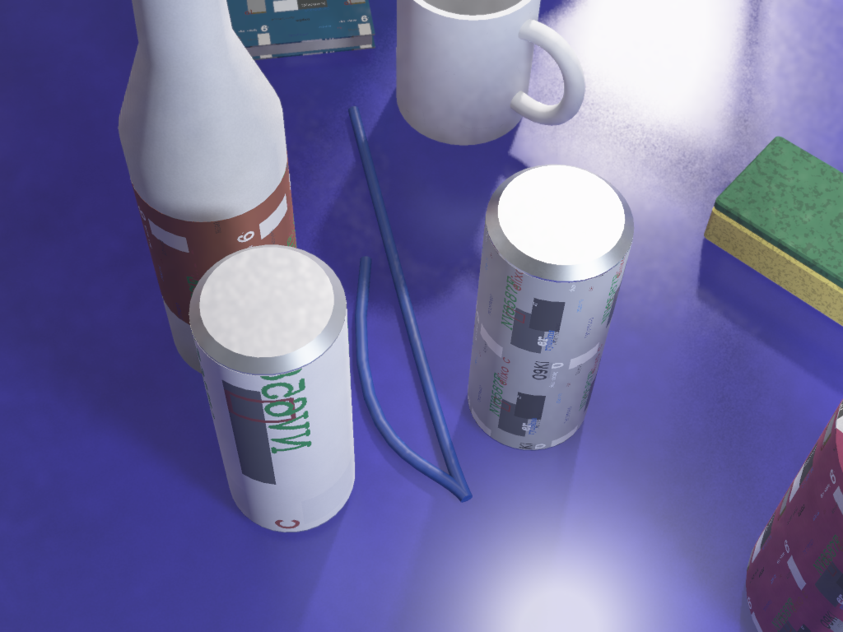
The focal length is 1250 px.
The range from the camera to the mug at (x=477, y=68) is 59.2 centimeters.
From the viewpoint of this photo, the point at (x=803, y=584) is 44.2 centimeters away.
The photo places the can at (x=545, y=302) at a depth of 44.3 centimeters.
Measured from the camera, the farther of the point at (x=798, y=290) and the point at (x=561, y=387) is the point at (x=798, y=290).
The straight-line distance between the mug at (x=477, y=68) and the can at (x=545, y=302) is 18.8 centimeters.
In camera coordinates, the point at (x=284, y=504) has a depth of 49.0 centimeters.
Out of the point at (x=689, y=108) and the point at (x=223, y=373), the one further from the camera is the point at (x=689, y=108).
